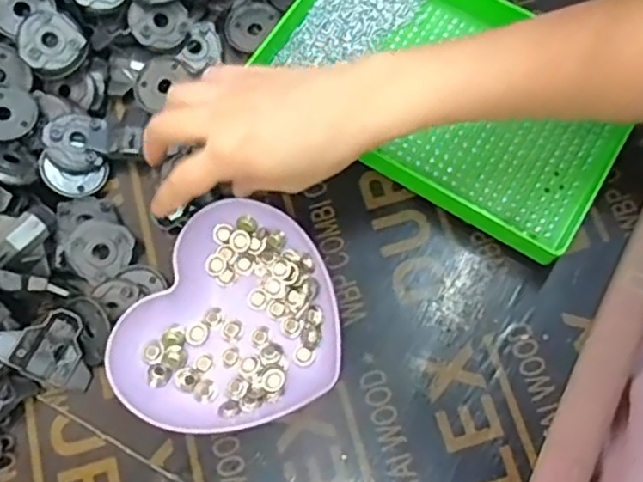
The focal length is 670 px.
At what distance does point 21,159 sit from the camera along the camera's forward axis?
18.17 inches

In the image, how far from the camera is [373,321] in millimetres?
436

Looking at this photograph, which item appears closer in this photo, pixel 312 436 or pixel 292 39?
pixel 312 436

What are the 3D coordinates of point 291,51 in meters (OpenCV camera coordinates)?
(-0.021, -0.136, 0.477)

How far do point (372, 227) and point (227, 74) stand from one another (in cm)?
14.1

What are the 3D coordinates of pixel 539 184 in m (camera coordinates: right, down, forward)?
(0.147, -0.038, 0.441)

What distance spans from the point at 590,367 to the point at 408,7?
0.925 feet

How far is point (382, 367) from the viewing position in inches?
16.80

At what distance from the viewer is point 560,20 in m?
0.357

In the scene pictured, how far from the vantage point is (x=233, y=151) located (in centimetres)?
36.8

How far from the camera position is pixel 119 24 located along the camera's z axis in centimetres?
47.9

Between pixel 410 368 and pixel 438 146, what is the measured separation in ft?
0.494

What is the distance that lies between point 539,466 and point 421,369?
0.090 meters

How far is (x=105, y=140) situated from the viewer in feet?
1.534

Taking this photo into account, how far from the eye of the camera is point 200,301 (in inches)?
17.61

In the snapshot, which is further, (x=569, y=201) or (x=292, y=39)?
(x=292, y=39)

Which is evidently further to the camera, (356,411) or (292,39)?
(292,39)

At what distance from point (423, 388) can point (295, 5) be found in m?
0.286

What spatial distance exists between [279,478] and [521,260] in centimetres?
20.7

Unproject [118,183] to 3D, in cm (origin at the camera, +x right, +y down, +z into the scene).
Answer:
(-14.4, -4.1, 48.1)

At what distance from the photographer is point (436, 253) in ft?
1.463
